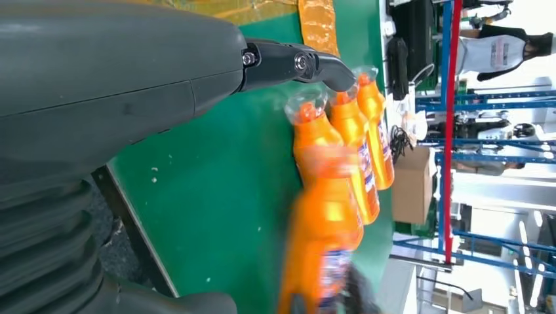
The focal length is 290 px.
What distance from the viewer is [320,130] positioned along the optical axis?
0.372 meters

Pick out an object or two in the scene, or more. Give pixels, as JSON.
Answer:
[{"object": "bottles", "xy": [331, 137]}]

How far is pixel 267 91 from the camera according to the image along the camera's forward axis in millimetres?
367

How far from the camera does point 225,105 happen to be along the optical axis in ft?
1.007
